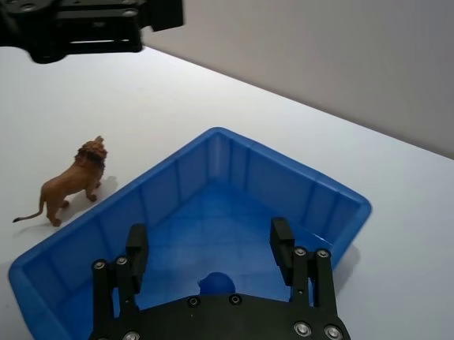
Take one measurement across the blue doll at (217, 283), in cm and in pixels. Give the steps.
Actual size ≈ 3.2 cm
Opposite edges: (198, 284), (233, 283)
Size in the image = √((233 − 198)² + (284 − 283)²) = 35 px
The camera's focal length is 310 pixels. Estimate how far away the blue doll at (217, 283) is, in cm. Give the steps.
Distance from the camera = focal length × actual size / size in the image = 310 × 3.2 / 35 = 28.3 cm
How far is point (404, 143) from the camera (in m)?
0.424
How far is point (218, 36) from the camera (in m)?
0.563
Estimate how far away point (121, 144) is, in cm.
44.2
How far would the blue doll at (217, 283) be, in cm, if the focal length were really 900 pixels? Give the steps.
Distance from the camera = focal length × actual size / size in the image = 900 × 3.2 / 35 = 82.3 cm
